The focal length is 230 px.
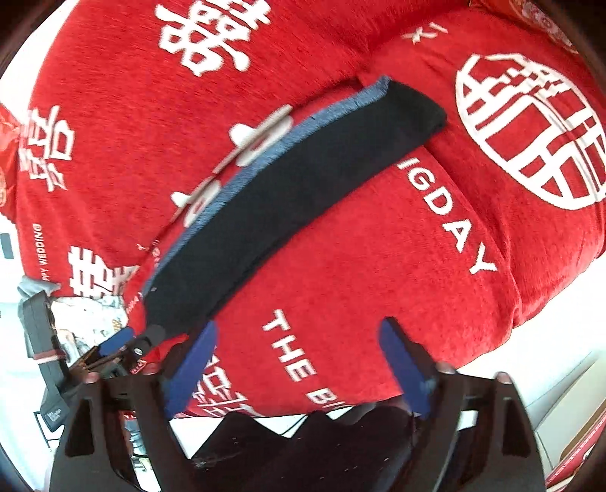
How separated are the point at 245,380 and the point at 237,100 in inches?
19.37

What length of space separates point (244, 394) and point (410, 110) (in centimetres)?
54.2

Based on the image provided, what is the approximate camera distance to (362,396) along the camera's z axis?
0.287 meters

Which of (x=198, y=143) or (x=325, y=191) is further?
(x=198, y=143)

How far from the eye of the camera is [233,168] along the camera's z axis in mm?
443

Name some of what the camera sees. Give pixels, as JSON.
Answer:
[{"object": "patterned cloth", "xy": [91, 318]}]

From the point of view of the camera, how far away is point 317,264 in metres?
0.309

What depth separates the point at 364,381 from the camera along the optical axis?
0.898 ft

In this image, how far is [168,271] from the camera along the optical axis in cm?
49.1

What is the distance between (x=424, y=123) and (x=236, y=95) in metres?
0.306

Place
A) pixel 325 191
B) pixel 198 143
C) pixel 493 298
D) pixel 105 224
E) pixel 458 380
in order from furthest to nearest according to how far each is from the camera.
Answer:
pixel 105 224 → pixel 198 143 → pixel 325 191 → pixel 493 298 → pixel 458 380

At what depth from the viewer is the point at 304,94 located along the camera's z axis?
33.8cm

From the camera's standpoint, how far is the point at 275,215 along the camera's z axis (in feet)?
1.126

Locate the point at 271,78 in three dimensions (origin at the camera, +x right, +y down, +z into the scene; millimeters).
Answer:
(-46, -306, 311)

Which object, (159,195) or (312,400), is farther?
(159,195)

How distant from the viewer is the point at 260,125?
14.55 inches

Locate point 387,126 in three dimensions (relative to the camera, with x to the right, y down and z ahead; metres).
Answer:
(0.125, -0.183, 0.273)

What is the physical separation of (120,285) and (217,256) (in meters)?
0.672
